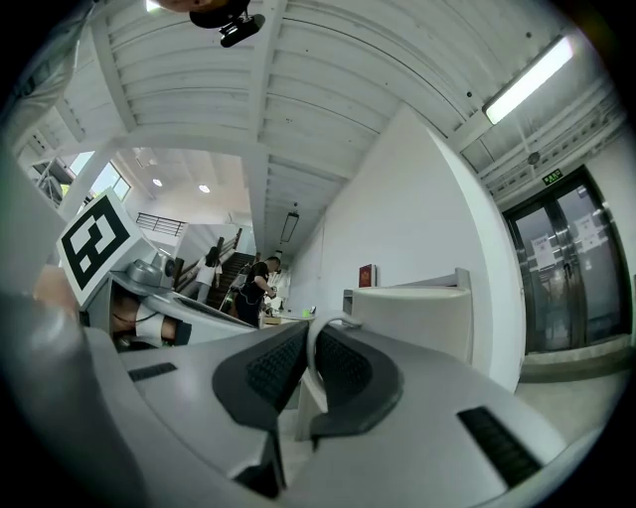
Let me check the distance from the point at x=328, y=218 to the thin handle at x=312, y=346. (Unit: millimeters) around 2482 mm
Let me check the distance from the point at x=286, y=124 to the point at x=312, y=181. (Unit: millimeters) around 921 mm
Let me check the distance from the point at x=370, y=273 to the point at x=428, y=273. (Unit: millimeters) around 424 mm
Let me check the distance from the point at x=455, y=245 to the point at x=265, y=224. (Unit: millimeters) around 3519 mm
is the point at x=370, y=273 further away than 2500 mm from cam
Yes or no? no
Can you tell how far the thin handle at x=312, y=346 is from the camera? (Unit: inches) around 3.9 in
